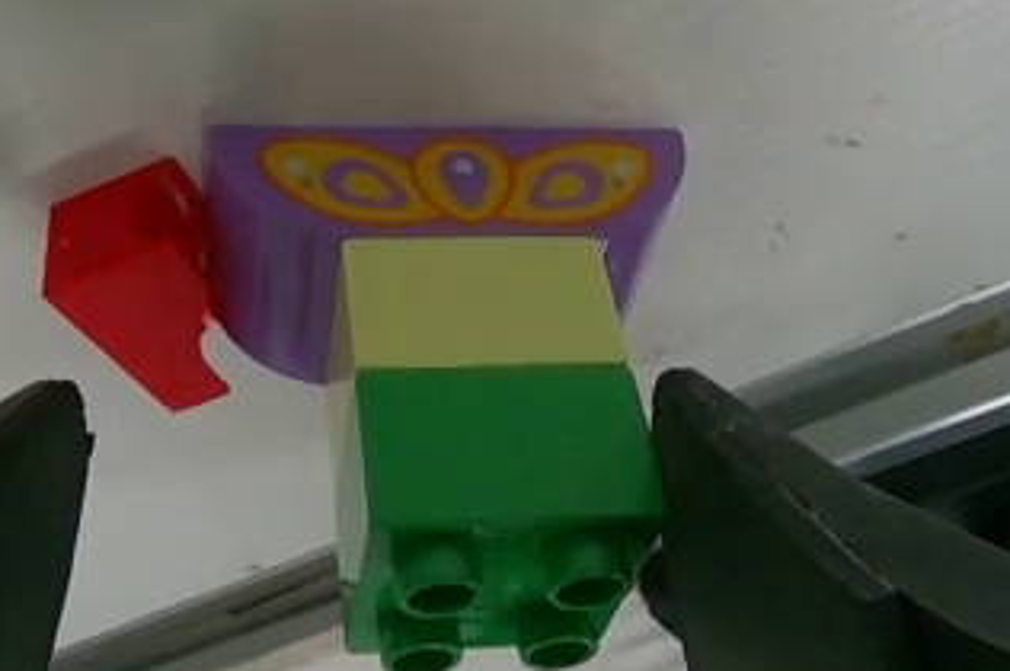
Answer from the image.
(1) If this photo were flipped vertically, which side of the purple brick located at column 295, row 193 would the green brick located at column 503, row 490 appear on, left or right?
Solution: right
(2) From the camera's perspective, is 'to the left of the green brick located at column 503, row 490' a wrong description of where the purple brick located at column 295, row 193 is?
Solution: no
